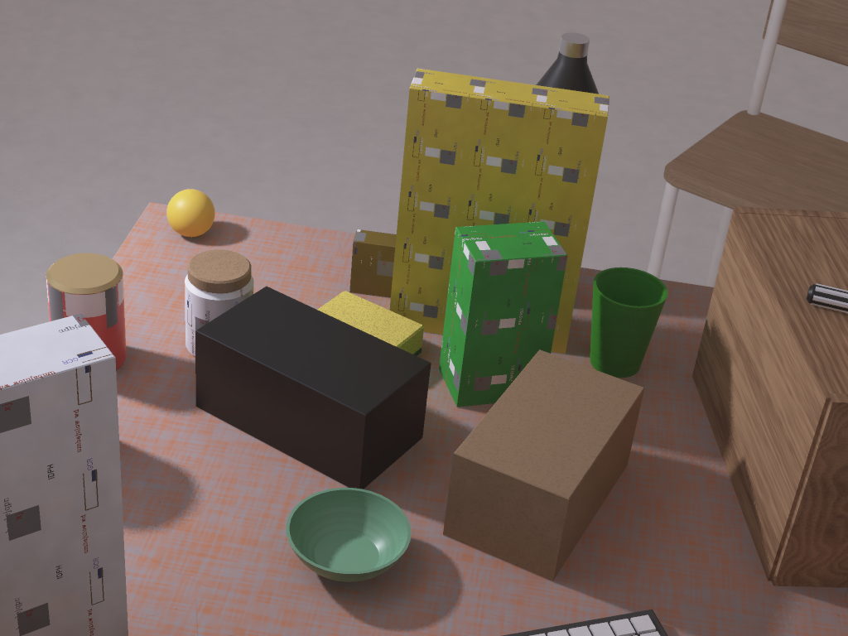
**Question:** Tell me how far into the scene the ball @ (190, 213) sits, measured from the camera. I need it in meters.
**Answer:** 1.59 m

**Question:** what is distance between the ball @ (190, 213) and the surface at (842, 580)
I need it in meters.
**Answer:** 0.83 m

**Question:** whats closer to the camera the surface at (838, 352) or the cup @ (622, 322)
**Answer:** the surface at (838, 352)

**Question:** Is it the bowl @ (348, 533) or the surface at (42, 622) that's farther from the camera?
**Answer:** the bowl @ (348, 533)

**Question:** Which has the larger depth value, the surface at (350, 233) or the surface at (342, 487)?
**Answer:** the surface at (350, 233)

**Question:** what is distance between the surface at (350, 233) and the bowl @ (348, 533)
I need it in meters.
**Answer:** 0.54 m

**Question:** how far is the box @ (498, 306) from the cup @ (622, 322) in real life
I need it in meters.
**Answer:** 0.16 m

